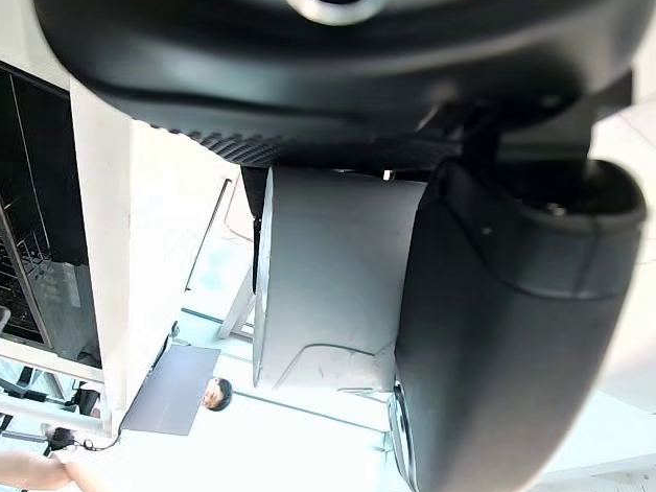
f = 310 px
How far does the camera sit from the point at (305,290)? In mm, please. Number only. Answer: 78
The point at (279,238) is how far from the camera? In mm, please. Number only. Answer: 77
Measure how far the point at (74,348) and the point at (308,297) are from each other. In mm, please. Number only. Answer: 701
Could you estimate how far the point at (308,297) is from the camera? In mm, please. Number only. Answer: 78
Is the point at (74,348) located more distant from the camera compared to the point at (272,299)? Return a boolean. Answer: True
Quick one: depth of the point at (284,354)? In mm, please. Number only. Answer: 81
